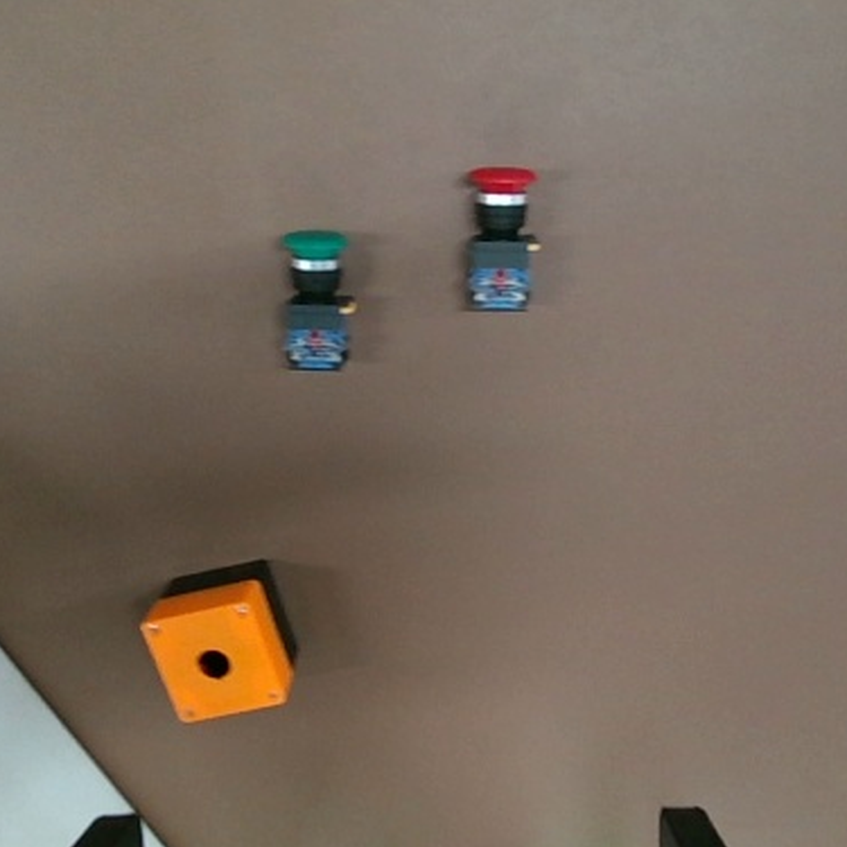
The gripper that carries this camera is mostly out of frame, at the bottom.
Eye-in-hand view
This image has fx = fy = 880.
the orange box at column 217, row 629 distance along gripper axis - 38.7 cm
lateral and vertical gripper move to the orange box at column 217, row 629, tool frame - left 14.0 cm and down 6.3 cm
